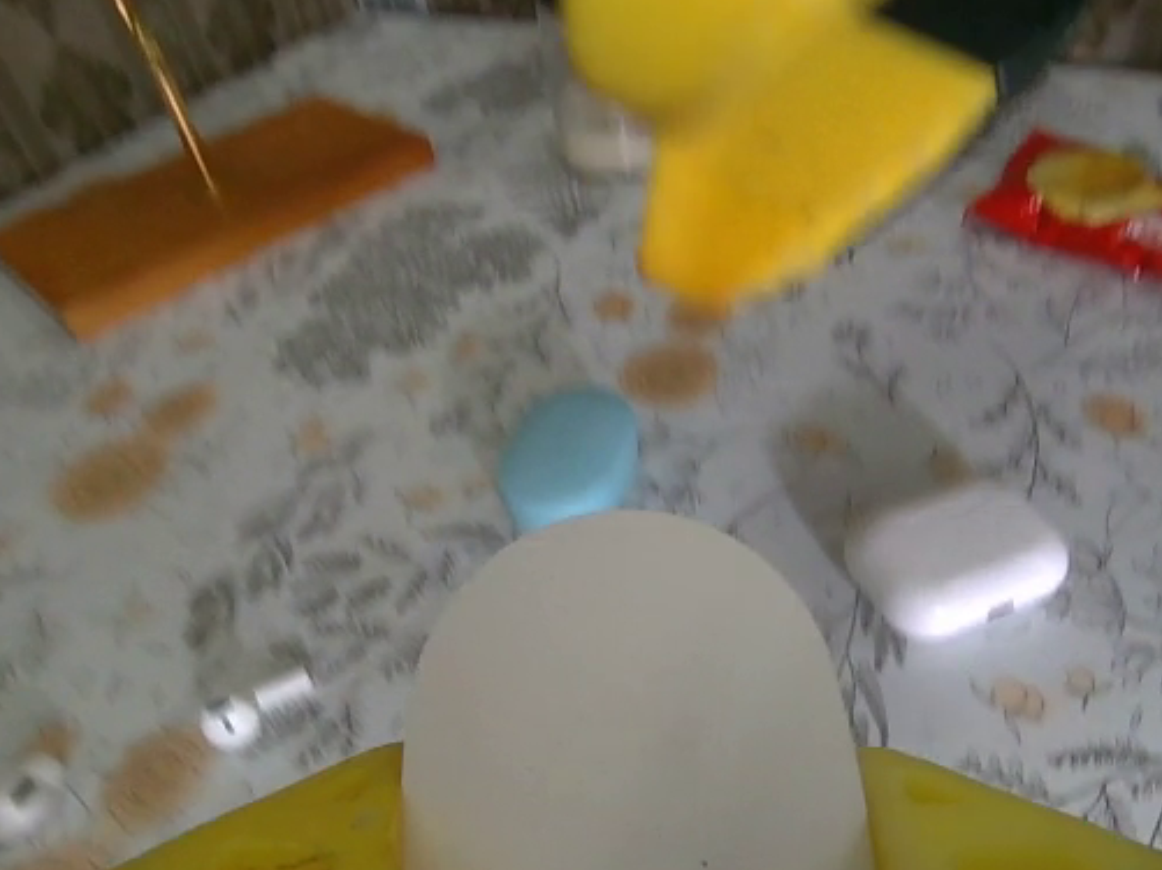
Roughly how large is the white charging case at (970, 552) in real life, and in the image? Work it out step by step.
Physical size ≈ 5.6 cm
Edges: (866, 593), (1046, 524)
Size in pixels = √((1046 − 866)² + (593 − 524)²) = 193 px
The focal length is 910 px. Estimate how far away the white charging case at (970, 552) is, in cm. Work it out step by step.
Distance from the camera = focal length × physical size / size in pixels = 910 × 5.6 / 193 = 26.4 cm
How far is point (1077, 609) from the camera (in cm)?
26.3
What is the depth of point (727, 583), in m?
0.08
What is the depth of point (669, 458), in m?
0.33
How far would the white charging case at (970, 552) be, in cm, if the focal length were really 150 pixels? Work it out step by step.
Distance from the camera = focal length × physical size / size in pixels = 150 × 5.6 / 193 = 4.4 cm
